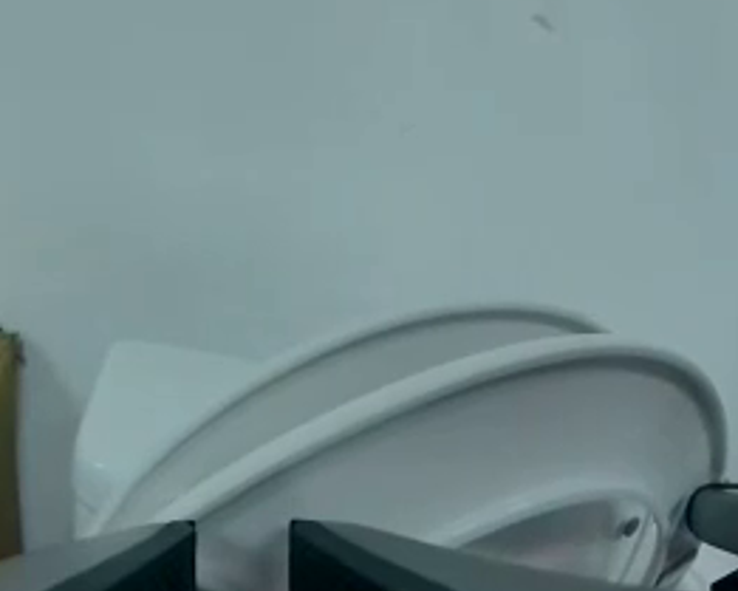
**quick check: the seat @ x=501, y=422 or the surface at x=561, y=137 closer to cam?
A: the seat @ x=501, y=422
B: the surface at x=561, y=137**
A: the seat @ x=501, y=422

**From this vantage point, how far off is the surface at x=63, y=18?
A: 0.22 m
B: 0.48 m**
A: 0.22 m

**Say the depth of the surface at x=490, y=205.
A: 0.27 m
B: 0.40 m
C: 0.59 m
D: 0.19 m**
B: 0.40 m

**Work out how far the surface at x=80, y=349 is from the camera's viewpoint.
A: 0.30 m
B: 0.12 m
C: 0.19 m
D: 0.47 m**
A: 0.30 m

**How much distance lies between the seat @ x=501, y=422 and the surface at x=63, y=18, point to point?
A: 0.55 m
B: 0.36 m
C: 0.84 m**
B: 0.36 m

